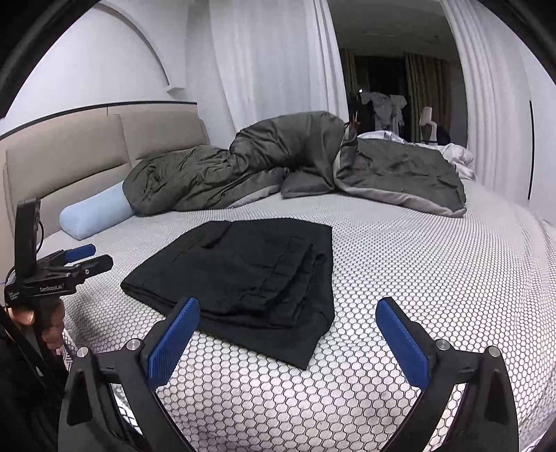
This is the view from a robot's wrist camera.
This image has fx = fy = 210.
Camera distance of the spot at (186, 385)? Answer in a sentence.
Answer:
The z-distance from the camera to the spot at (186, 385) is 16.4 centimeters.
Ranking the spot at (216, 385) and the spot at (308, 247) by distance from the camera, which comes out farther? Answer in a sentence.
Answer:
Checking the spot at (216, 385) against the spot at (308, 247), the farther from the camera turns out to be the spot at (308, 247).
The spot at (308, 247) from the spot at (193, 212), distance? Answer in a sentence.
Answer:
The 3D distance between the spot at (308, 247) and the spot at (193, 212) comes to 53.1 centimeters.
